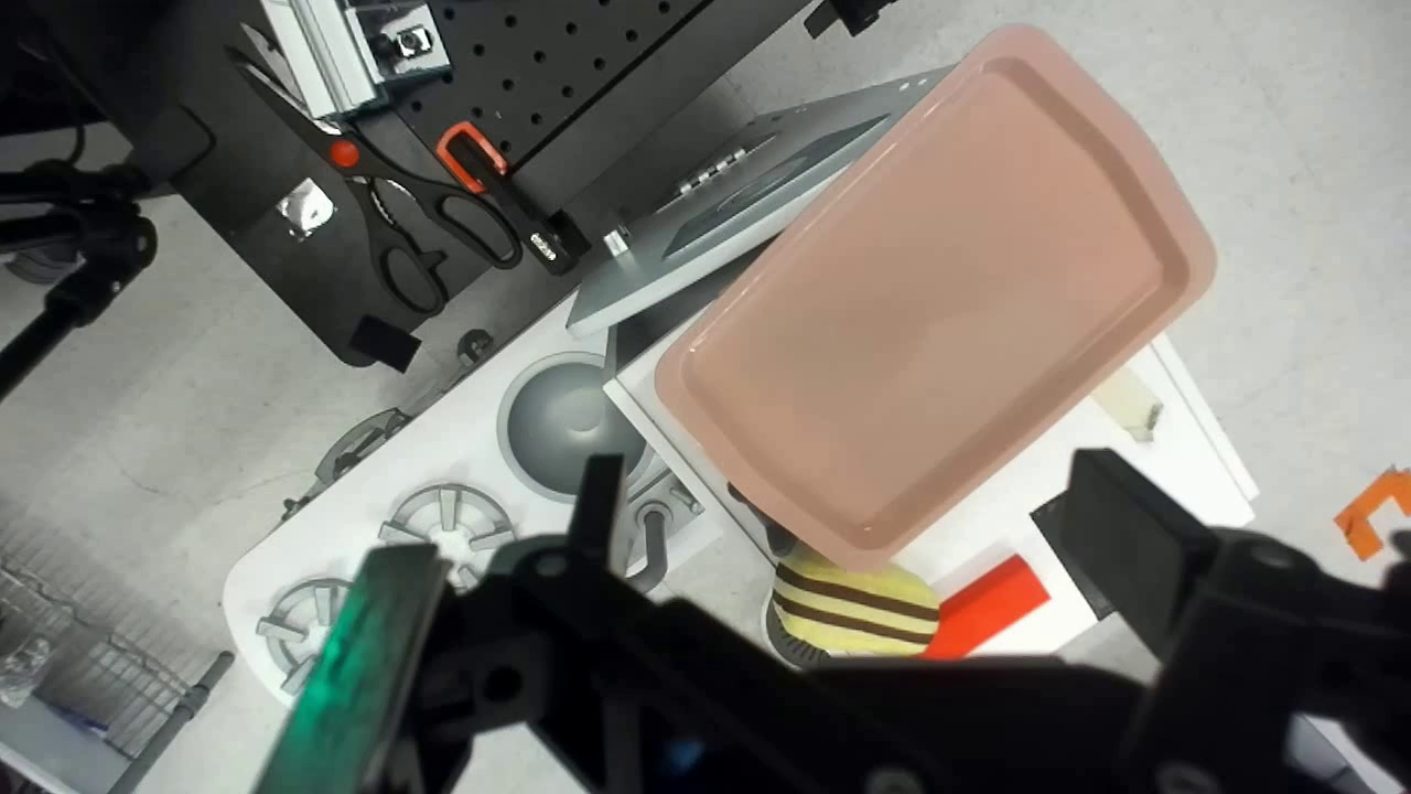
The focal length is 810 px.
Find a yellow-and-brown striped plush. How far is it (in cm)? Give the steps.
Position in the image: (854, 608)
Endpoints: (774, 588), (937, 625)
Apparent size = √((937 − 774)² + (625 − 588)²) = 167 px
True size ≈ 8.8 cm
Distance = focal length × true size ÷ apparent size = 810 × 8.8 ÷ 167 = 42.7 cm
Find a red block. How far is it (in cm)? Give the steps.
Position in the image: (992, 604)
Endpoints: (960, 590), (992, 638)
Apparent size = √((992 − 960)² + (638 − 590)²) = 58 px
True size ≈ 3.4 cm
Distance = focal length × true size ÷ apparent size = 810 × 3.4 ÷ 58 = 47.5 cm
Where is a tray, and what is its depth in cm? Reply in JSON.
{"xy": [937, 298], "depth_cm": 35.8}
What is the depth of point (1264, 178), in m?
1.26
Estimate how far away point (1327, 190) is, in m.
1.27
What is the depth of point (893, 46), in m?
1.17
